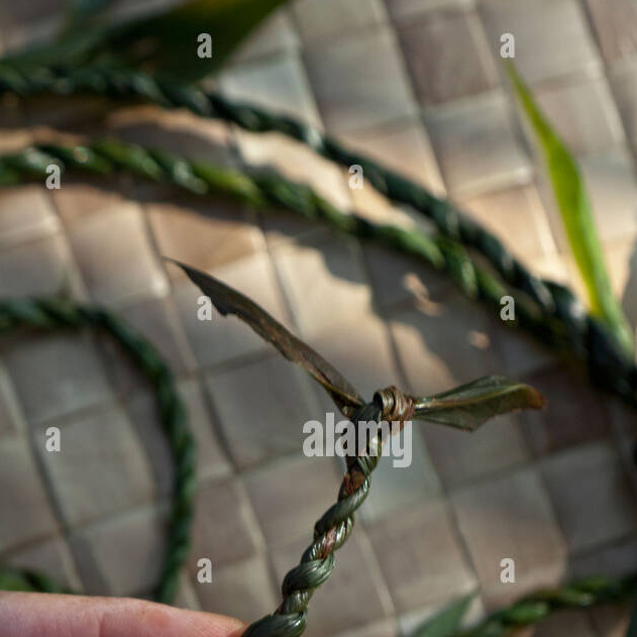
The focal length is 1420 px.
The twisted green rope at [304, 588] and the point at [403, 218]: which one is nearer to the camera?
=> twisted green rope at [304, 588]
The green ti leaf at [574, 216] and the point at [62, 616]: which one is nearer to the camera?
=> point at [62, 616]
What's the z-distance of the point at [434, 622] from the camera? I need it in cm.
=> 37.8
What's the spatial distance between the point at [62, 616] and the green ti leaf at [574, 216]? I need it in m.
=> 0.173
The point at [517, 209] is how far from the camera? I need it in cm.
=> 40.1
